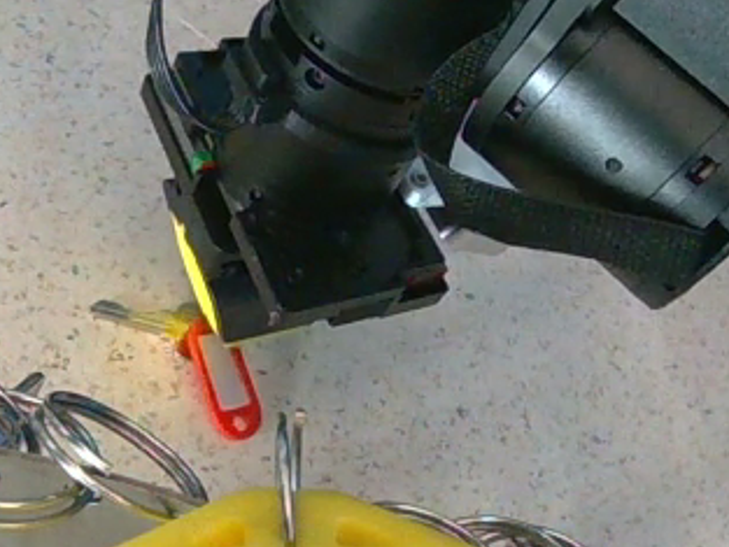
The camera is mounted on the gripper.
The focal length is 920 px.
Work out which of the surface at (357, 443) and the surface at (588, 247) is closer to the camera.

the surface at (588, 247)

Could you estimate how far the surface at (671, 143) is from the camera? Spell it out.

seven inches

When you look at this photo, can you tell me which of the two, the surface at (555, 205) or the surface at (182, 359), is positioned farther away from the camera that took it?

the surface at (182, 359)

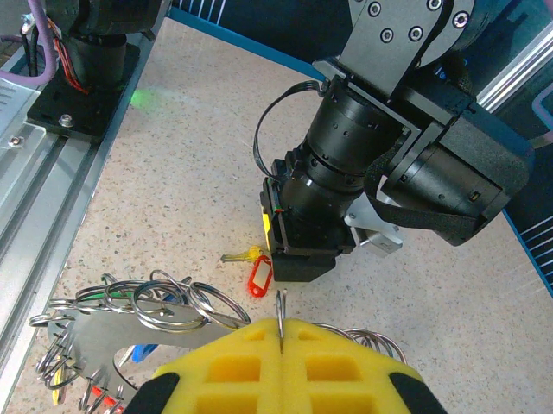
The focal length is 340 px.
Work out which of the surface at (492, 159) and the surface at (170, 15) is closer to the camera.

the surface at (492, 159)

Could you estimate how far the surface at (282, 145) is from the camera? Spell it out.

twenty inches

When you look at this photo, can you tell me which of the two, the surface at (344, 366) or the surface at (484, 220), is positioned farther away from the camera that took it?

the surface at (484, 220)

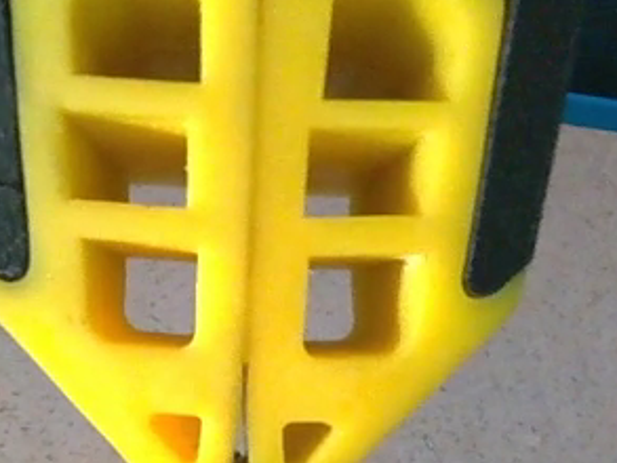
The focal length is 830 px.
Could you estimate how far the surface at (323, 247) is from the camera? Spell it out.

three inches

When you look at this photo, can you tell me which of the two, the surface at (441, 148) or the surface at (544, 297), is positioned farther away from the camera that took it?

the surface at (544, 297)

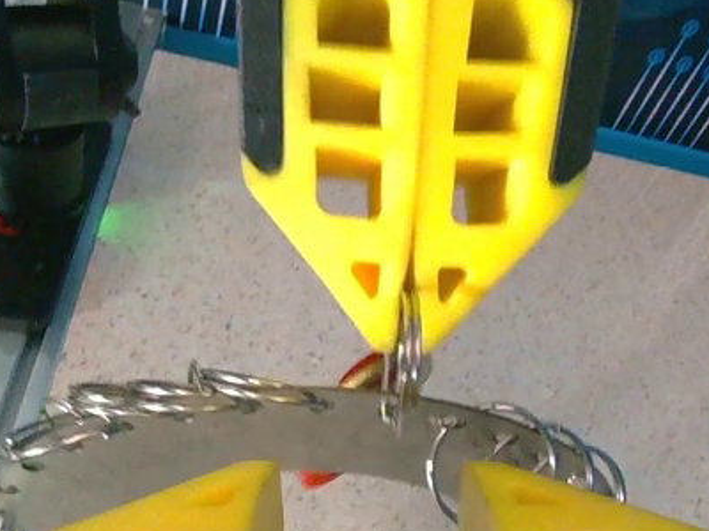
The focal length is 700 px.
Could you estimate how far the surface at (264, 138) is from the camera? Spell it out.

four inches

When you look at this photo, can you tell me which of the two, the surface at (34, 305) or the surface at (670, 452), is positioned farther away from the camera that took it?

the surface at (670, 452)

